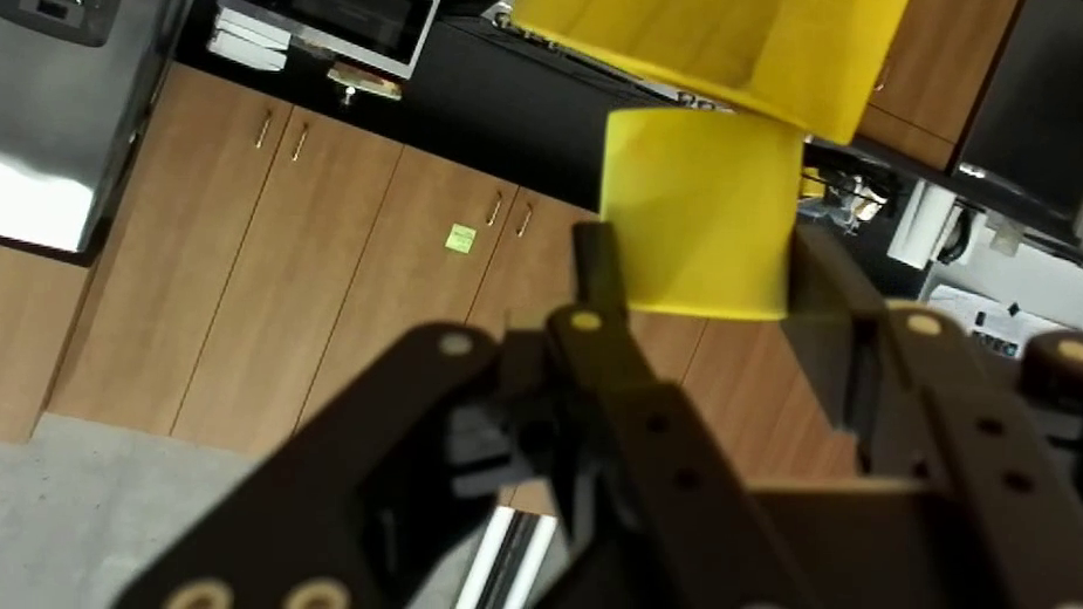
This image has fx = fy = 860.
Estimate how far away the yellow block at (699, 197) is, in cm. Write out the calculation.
Actual span ≈ 3.7 cm
Edge pixels: (689, 313), (707, 112)
Apparent span = √((707 − 689)² + (313 − 112)²) = 202 px
Depth = focal length × actual span / apparent span = 860 × 3.7 / 202 = 15.8 cm
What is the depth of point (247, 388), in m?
2.597
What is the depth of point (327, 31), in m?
2.461
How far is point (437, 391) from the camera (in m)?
0.106
